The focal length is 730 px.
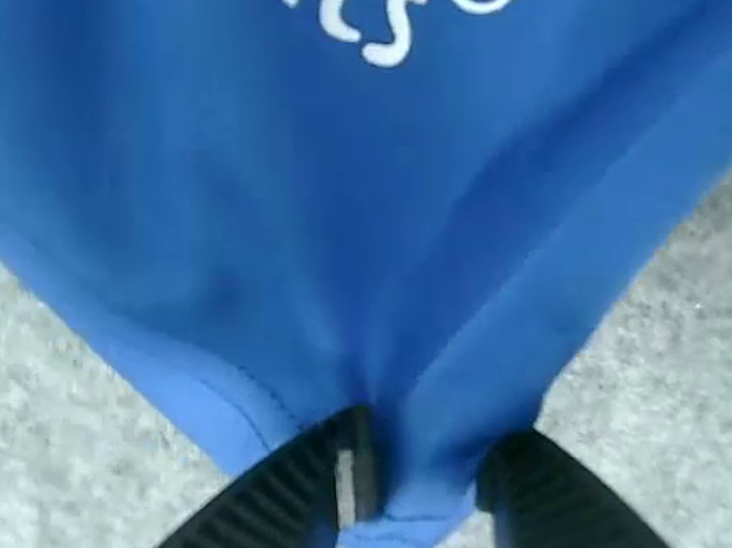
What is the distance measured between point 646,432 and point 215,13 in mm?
121

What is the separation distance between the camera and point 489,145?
0.419ft

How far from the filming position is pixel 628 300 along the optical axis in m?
0.15

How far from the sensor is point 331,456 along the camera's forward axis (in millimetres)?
116

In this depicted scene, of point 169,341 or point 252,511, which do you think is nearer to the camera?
point 252,511

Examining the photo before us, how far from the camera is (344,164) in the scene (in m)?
0.13

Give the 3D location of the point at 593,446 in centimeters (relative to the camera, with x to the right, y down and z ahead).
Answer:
(5.0, 3.8, 15.9)

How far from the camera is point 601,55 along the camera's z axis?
0.12 m

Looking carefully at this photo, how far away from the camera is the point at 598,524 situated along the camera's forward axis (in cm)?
9.5

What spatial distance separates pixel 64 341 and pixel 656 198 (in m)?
0.12

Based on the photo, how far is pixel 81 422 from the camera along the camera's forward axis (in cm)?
16.4

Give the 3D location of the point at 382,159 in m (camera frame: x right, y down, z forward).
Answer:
(0.003, -0.020, 0.131)

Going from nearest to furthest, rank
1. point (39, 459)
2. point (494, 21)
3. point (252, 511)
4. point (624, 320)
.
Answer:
1. point (252, 511)
2. point (494, 21)
3. point (624, 320)
4. point (39, 459)

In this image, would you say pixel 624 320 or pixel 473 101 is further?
pixel 624 320

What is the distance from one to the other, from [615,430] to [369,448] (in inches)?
2.55

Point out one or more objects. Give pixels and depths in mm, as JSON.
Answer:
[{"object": "blue shirt", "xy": [422, 203], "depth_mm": 131}]

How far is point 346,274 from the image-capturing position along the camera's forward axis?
5.33 inches
